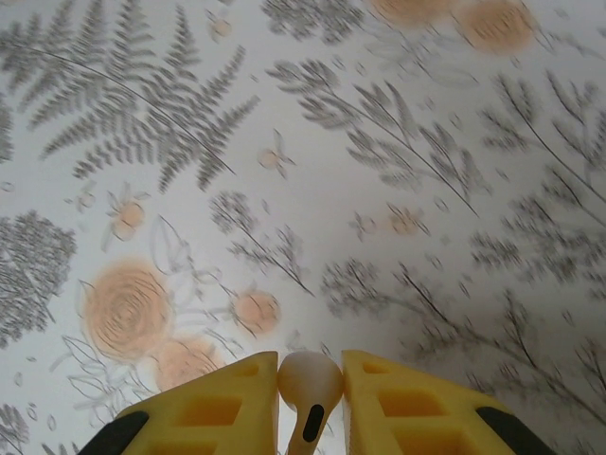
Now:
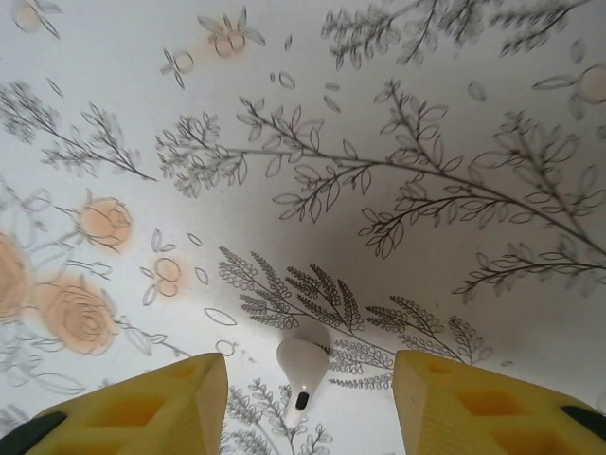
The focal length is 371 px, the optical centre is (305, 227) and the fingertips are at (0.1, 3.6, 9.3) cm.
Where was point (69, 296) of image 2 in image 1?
[193, 359]
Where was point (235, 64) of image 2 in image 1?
[403, 240]
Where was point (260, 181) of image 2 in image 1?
[396, 325]
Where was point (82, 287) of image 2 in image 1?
[209, 356]
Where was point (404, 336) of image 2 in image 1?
out of view
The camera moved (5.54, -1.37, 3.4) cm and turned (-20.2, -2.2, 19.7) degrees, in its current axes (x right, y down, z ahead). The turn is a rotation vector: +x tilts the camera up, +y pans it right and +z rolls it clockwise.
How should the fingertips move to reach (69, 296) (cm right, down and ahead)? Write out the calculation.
Same point in image 1: (193, 359)
Lens distortion: small
With the camera's turn undone = (193, 359) rotated by (20.2, 2.2, -19.7) degrees = (241, 250)
Parallax in x = 241 - 69 = 172 px
Pixels from centre = 241 - 305 = -64 px
Depth = (focal length · move right - pixels from centre · move ahead) / parallax = (371 · 5.54 - (-64) · 3.4) / 172 = (2055.34 - (-217.6)) / 172 = 2272.94 / 172 = 13.2 cm
Right of the camera = (x - centre x) · depth / focal length = (69 - 305) · 13.2 / 371 = -8.4 cm
Down from the camera = (y - centre y) · depth / focal length = (296 - 227) · 13.2 / 371 = 2.5 cm
From the fingertips = (right, down, depth) - fingertips = (-8.4, 2.5, 13.2) - (0.1, 3.6, 9.3) = (-8.5, -1.1, 3.9) cm
Between the fingers? no
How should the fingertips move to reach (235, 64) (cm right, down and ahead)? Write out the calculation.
Same point in image 1: (403, 240)
Lens distortion: small
With the camera's turn undone = (403, 240) rotated by (20.2, 2.2, -19.7) degrees = (400, 67)
Parallax in x = 400 - 235 = 165 px
Pixels from centre = 400 - 305 = 95 px
Depth = (focal length · move right - pixels from centre · move ahead) / parallax = (371 · 5.54 - 95 · 3.4) / 165 = (2055.34 - 323) / 165 = 1732.34 / 165 = 10.5 cm
Right of the camera = (x - centre x) · depth / focal length = (235 - 305) · 10.5 / 371 = -2.0 cm
Down from the camera = (y - centre y) · depth / focal length = (64 - 227) · 10.5 / 371 = -4.6 cm
From the fingertips = (right, down, depth) - fingertips = (-2.0, -4.6, 10.5) - (0.1, 3.6, 9.3) = (-2.1, -8.2, 1.2) cm
Between the fingers? no
